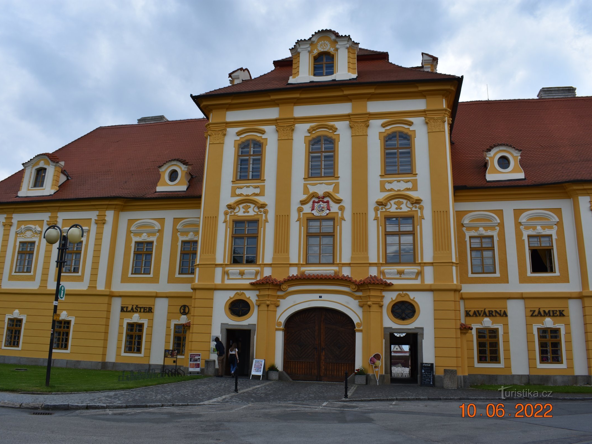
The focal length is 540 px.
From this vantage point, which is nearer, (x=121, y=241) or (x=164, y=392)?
(x=164, y=392)

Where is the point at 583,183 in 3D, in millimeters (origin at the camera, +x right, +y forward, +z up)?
(12288, 23563, 1666)

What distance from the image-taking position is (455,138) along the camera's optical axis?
28811 millimetres

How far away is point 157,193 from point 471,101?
61.2 feet

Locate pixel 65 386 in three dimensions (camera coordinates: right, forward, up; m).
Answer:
(-7.02, 16.42, -5.01)

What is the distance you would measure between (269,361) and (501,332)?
10.1 meters

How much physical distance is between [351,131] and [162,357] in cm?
1366

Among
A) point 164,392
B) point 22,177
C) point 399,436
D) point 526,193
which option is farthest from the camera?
point 22,177

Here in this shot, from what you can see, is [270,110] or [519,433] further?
[270,110]

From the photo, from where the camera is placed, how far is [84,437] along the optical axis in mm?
9047

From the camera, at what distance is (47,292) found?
27258 millimetres

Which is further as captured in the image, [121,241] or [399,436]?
[121,241]

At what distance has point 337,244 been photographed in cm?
2239

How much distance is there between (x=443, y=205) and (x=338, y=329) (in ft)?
21.4

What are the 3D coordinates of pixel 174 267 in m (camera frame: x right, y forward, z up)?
(-5.92, 26.47, -2.22)

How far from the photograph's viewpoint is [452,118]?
85.1 ft

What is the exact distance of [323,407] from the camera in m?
14.3

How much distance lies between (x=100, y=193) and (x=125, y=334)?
7.49m

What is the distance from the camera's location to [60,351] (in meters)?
26.4

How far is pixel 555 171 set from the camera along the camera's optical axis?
24.9 m

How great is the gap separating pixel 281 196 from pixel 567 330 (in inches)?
521

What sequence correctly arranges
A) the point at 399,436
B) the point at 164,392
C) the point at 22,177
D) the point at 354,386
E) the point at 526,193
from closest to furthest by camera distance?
the point at 399,436 → the point at 164,392 → the point at 354,386 → the point at 526,193 → the point at 22,177

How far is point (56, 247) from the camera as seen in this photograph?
91.7 ft
